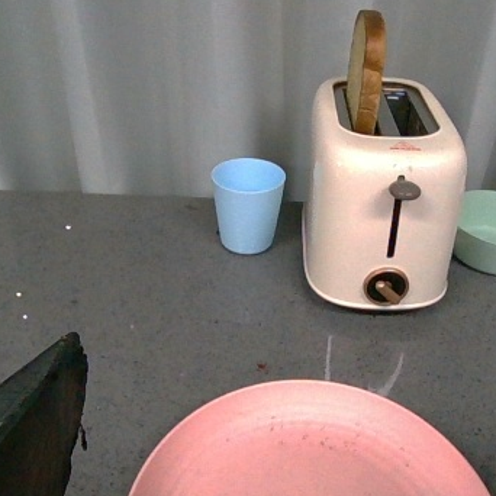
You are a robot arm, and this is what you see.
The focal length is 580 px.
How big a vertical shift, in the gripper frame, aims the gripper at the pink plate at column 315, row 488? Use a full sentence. To bring the jaws onto the pink plate at column 315, row 488 vertically in the wrist view, the gripper should travel 0.276 metres down.
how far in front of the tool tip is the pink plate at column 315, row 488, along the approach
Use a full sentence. For the fingertips to be even with the pink plate at column 315, row 488, the arm must advance 0.175 metres.
